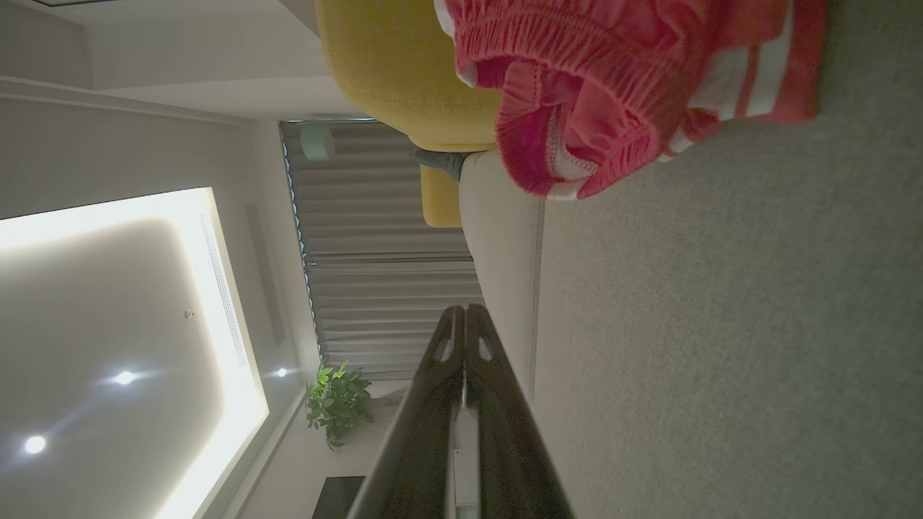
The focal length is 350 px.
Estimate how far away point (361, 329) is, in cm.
428.0
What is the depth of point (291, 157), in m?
3.646
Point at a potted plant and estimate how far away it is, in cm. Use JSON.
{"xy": [337, 397], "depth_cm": 360.4}
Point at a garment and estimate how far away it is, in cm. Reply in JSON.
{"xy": [623, 74], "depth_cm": 11.2}
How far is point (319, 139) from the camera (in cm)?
306.4
